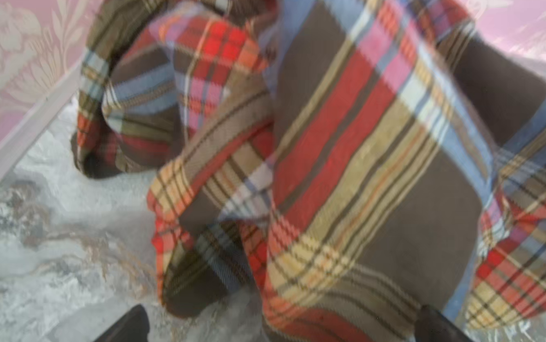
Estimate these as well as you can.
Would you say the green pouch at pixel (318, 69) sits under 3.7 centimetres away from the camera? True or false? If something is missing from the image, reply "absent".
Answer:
absent
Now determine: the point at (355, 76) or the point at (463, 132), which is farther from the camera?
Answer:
the point at (463, 132)
